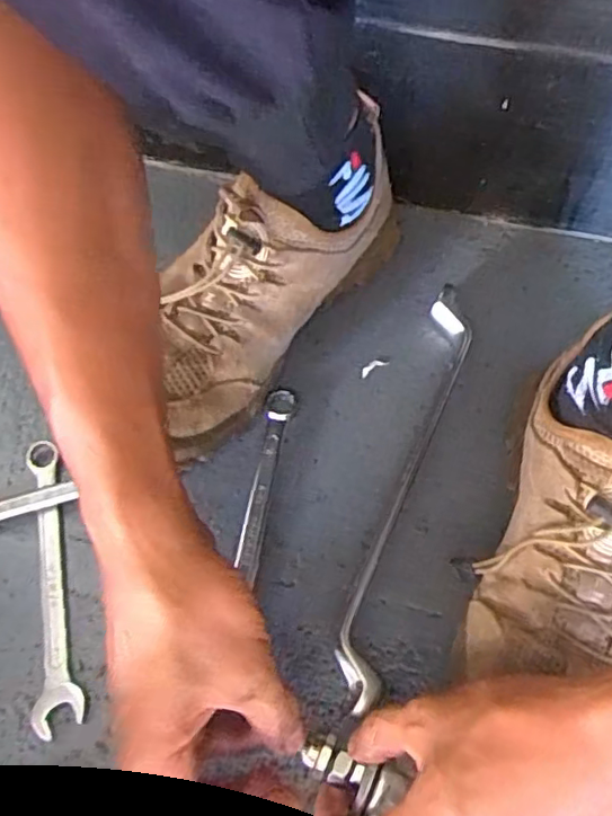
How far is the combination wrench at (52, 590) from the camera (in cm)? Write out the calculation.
Edges: (49, 440), (53, 738)
Actual size across the line of sight ≈ 17.8 cm
Size in the image = sqrt((53 - 49)^2 + (738 - 440)^2) = 298 px
Focal length ≈ 660 px
Distance = focal length * actual size / size in the image = 660 * 17.8 / 298 = 39.4 cm
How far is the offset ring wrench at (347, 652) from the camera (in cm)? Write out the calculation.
Edges: (455, 288), (349, 713)
Actual size across the line of sight ≈ 27.8 cm
Size in the image = sqrt((455 - 349)^2 + (713 - 288)^2) = 438 px
Distance = focal length * actual size / size in the image = 660 * 27.8 / 438 = 41.9 cm
